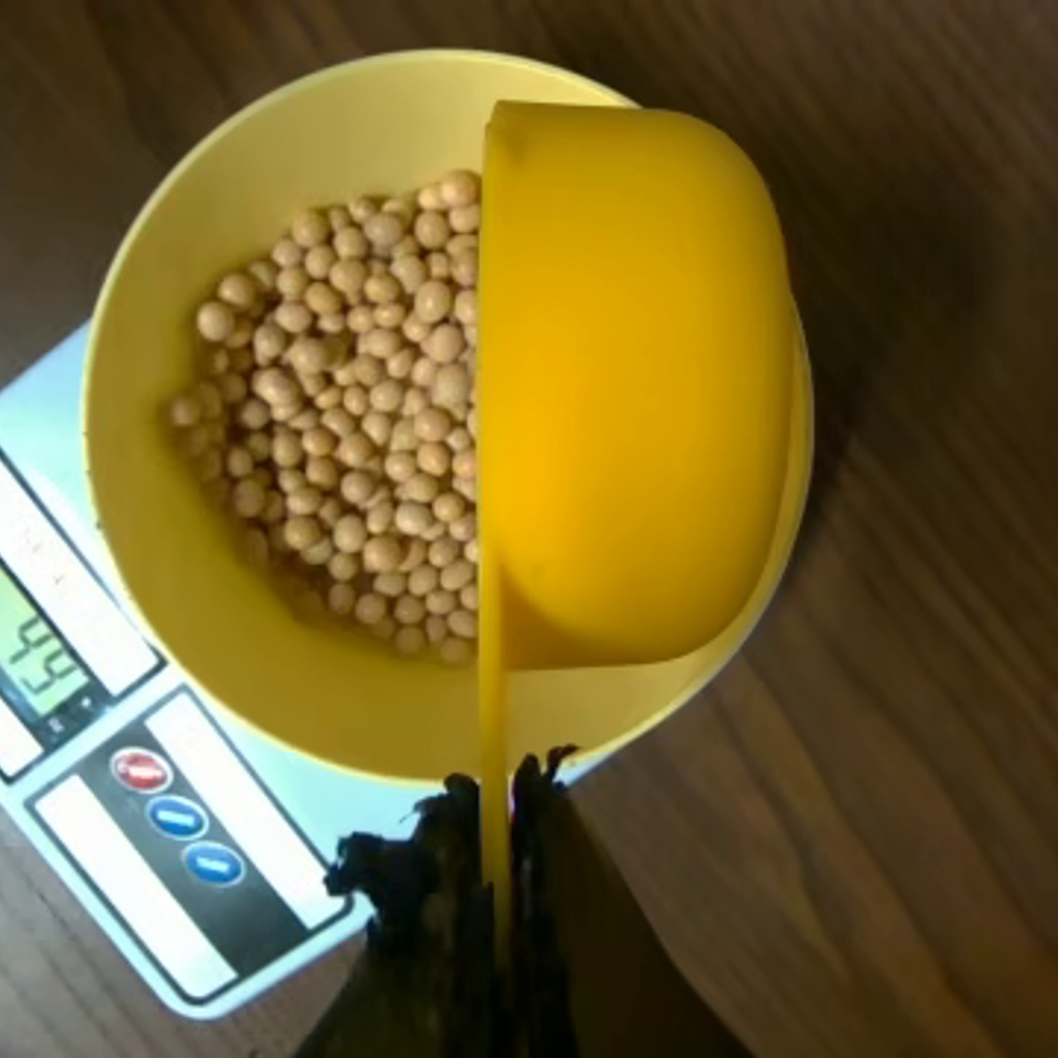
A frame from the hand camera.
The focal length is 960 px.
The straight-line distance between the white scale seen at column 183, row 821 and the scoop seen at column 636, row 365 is 0.188m.
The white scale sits 0.229m from the camera.
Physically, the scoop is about 0.056m in length.
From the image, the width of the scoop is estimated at 0.030m.
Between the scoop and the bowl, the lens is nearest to the scoop.
